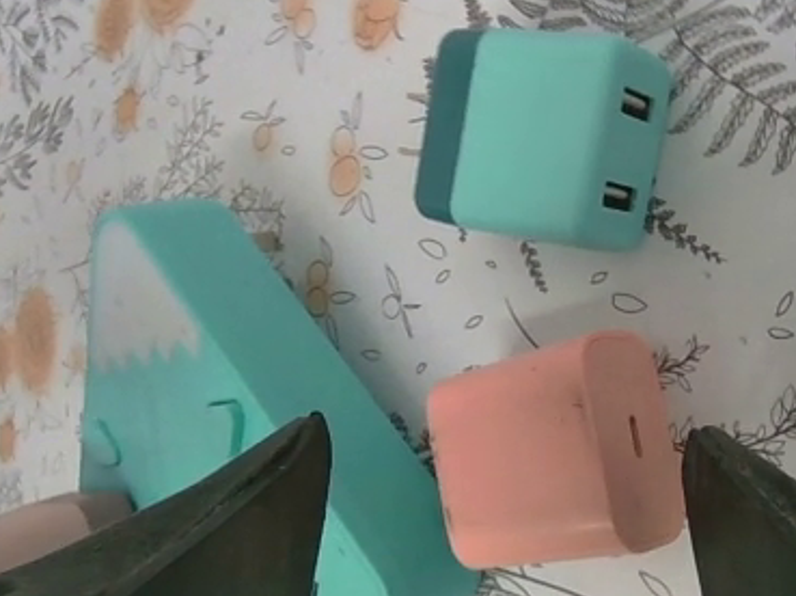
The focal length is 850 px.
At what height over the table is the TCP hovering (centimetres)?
The tool tip's height over the table is 4.0cm.

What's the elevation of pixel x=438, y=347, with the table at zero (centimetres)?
Relative to the table, the height of pixel x=438, y=347 is 0.0cm.

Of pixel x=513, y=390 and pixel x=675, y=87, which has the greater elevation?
The one that's higher is pixel x=513, y=390.

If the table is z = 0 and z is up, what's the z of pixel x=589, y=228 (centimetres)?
Pixel x=589, y=228 is 2.2cm above the table.

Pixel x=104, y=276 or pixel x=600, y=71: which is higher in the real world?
Of pixel x=104, y=276 and pixel x=600, y=71, pixel x=104, y=276 is higher.

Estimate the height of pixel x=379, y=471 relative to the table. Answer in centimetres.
Pixel x=379, y=471 is 2.2cm above the table.

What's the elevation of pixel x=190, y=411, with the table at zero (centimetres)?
Relative to the table, the height of pixel x=190, y=411 is 4.2cm.

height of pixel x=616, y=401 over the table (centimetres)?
Pixel x=616, y=401 is 1.9cm above the table.

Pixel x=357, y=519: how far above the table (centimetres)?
Relative to the table, the height of pixel x=357, y=519 is 3.3cm.

